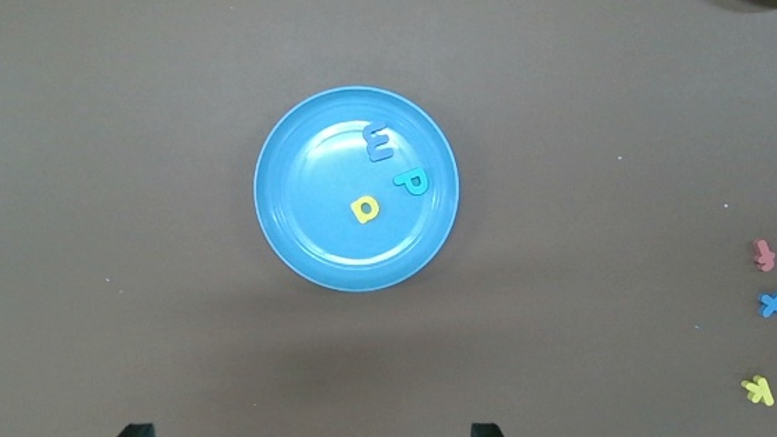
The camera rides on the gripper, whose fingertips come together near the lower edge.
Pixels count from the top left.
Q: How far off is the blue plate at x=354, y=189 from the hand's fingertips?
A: Measured from the fingertips, the blue plate at x=354, y=189 is 38.3 cm away.
